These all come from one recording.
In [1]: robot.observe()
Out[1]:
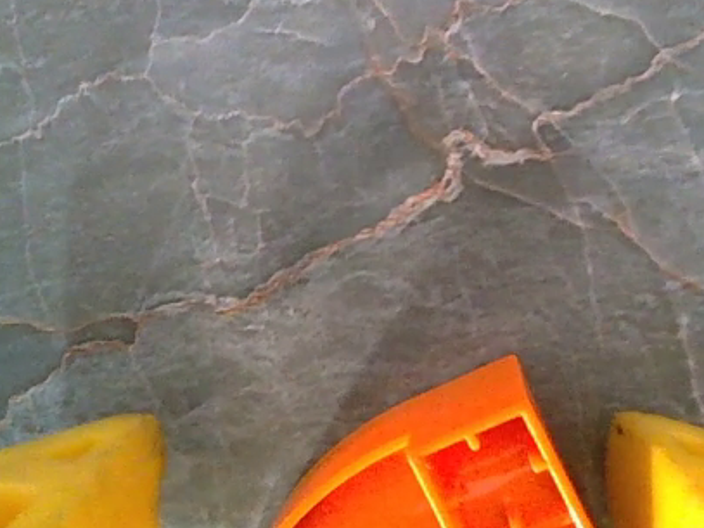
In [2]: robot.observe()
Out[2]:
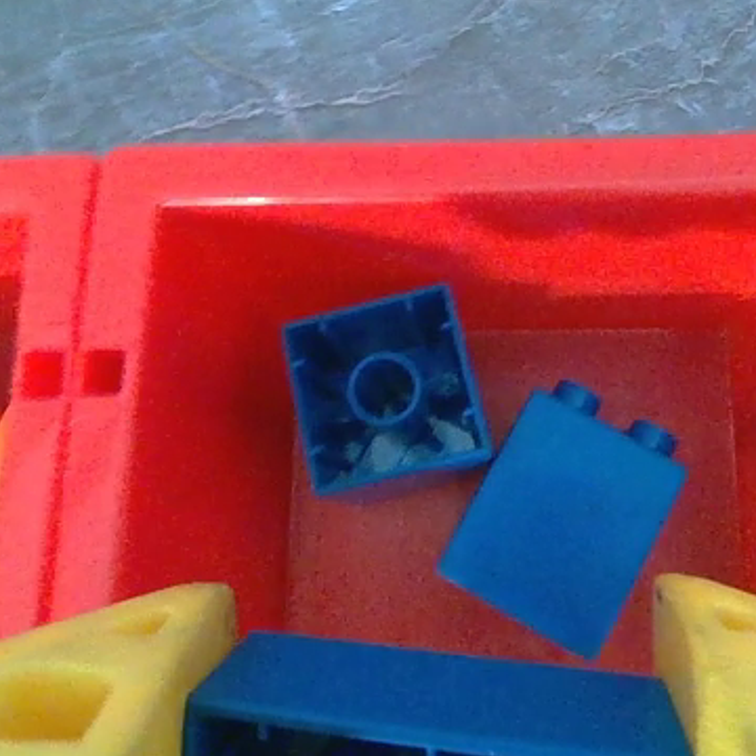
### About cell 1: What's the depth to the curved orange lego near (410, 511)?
90 mm

